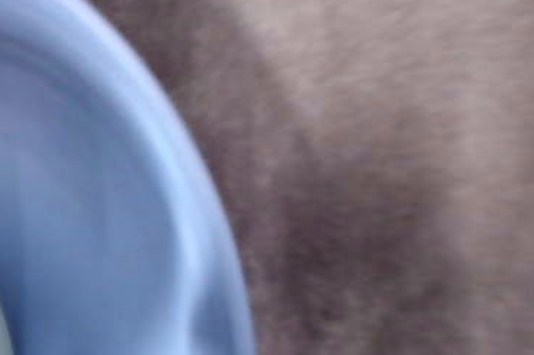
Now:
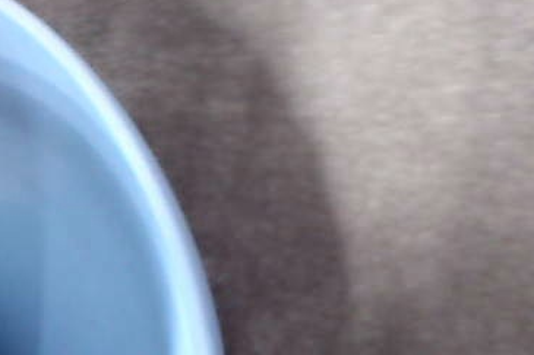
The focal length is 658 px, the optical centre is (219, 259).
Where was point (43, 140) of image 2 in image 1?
out of view
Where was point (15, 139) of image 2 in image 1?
out of view
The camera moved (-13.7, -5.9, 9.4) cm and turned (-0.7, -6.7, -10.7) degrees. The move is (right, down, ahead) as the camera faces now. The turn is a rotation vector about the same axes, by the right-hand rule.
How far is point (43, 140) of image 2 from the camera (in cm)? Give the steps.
Same point in image 1: out of view, so can't triangulate
Depth ~ 15.5 cm
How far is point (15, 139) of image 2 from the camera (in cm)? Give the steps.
Same point in image 1: out of view, so can't triangulate
Depth ~ 16.0 cm
